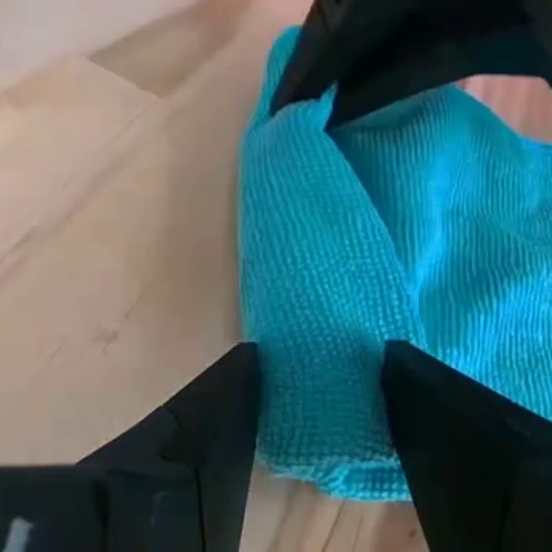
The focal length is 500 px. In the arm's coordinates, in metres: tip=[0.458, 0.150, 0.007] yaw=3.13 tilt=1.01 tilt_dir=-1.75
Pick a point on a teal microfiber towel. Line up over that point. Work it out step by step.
Teal microfiber towel: at (460, 238)
Spot straight below the gripper: (328, 361)
Offset right in the image ≈ 0.048 m
Offset up in the image ≈ 0.051 m
Image right, in the arm's axes = (cos(yaw), sin(yaw)) = (cos(3.13), sin(3.13)) = (-1.000, 0.012)
Image up, in the arm's axes = (-sin(yaw), cos(yaw)) = (-0.012, -1.000)
Move = offset right × image right + offset up × image up = 0.048 × (-1.000, 0.012) + 0.051 × (-0.012, -1.000) = (-0.049, -0.050) m
Goal = tip + move = (0.458, 0.150) + (-0.049, -0.050) = (0.409, 0.100) m
Distance to move = √((-0.049)² + (-0.050)²) = 0.070 m
Lined up before moving (within 0.02 m)? 0.070 ≥ 0.02, so no
